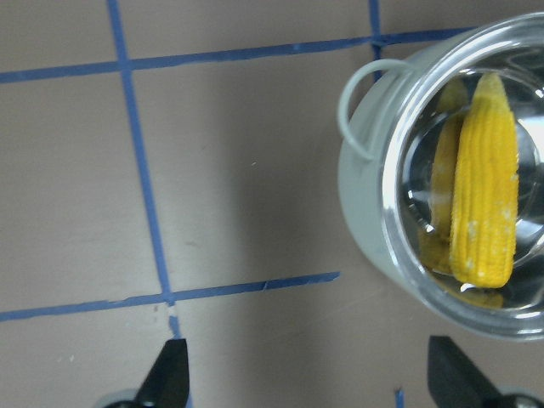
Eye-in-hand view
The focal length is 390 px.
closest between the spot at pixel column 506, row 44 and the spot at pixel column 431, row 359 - The spot at pixel column 431, row 359
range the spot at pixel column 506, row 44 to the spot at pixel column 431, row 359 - 233 mm
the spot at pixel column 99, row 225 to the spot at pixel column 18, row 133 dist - 115 mm
